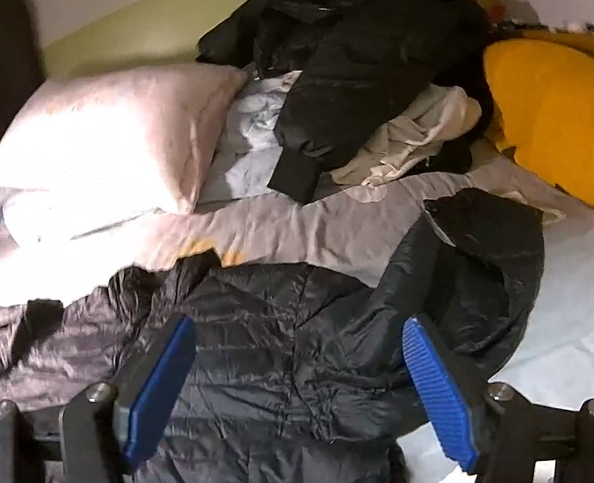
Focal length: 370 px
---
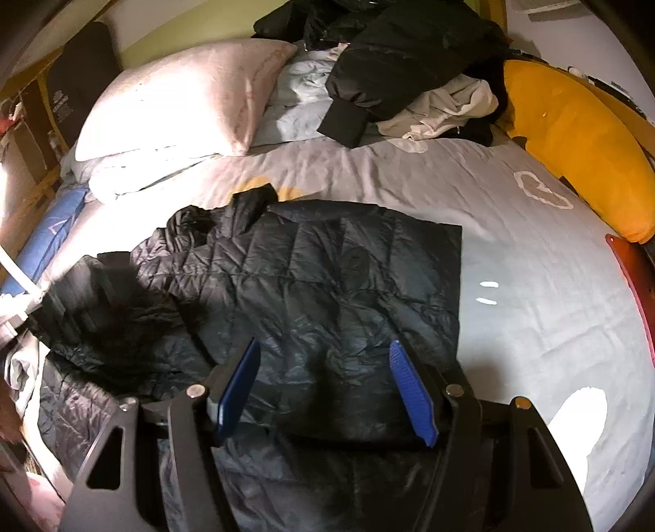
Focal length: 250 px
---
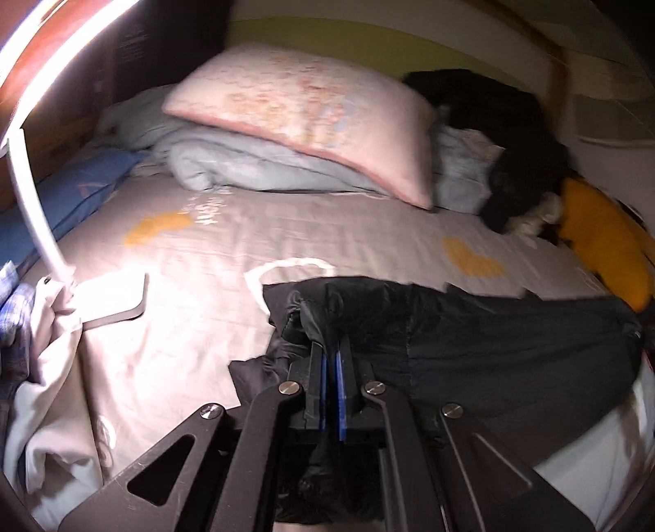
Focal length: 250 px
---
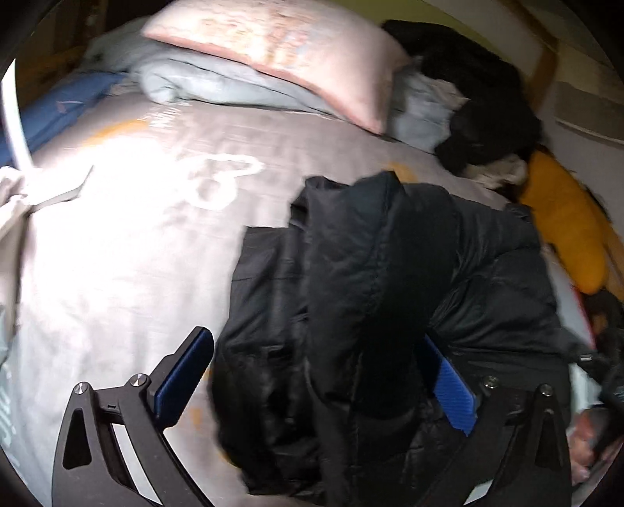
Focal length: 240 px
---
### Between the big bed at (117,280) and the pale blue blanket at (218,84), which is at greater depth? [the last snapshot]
The pale blue blanket.

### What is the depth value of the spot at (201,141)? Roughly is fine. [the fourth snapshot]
0.35 meters.

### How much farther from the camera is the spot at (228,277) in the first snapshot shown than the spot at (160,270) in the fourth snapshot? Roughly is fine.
0.27 meters.

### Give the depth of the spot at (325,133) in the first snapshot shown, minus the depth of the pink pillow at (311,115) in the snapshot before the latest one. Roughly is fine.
0.17 meters.

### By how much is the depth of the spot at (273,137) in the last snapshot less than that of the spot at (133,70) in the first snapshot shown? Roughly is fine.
0.39 meters.

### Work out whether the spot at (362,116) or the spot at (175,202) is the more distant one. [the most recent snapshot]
The spot at (362,116).

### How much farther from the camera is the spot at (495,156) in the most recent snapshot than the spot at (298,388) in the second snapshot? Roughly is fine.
0.29 meters.

